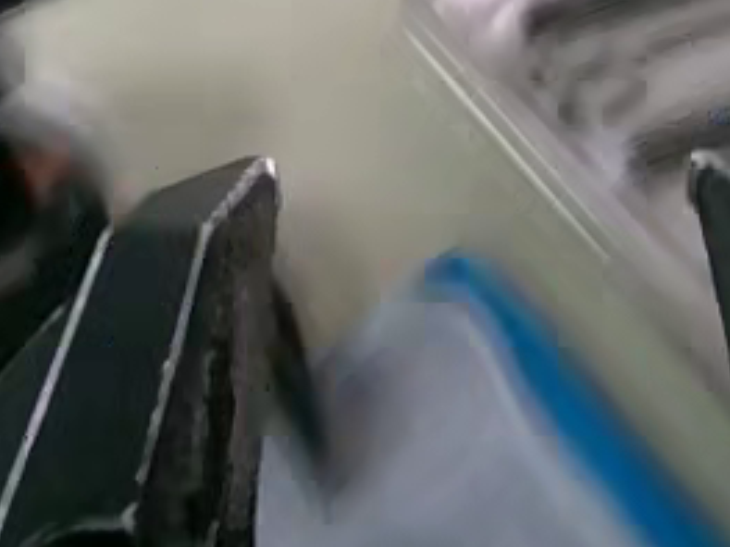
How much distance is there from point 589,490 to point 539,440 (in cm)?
1.4

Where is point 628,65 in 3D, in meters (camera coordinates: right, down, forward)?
(0.071, -0.056, 0.290)

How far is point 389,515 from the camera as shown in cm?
20.6

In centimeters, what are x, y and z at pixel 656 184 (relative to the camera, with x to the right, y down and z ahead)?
(6.7, -2.1, 25.2)

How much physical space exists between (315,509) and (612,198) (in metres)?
0.099

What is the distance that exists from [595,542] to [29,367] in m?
0.143

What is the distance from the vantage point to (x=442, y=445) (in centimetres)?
21.2

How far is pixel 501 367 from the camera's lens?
220mm

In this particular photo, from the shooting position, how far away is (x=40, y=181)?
0.232 meters

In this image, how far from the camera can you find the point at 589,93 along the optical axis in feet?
0.933

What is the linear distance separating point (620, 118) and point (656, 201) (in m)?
0.034

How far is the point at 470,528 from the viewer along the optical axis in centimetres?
19.9

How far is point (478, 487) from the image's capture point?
0.671ft

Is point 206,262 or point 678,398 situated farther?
point 678,398

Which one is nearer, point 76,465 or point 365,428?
point 76,465

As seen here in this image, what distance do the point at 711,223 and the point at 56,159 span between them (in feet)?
0.567

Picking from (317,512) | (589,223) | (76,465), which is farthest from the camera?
(589,223)

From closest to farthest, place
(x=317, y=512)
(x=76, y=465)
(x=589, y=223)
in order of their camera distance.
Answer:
(x=76, y=465) → (x=317, y=512) → (x=589, y=223)

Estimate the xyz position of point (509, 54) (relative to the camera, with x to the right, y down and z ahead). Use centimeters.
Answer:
(4.1, -6.2, 30.4)

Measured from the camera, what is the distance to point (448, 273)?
239 mm

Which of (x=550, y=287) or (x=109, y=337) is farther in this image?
(x=550, y=287)

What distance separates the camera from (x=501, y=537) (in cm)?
19.7
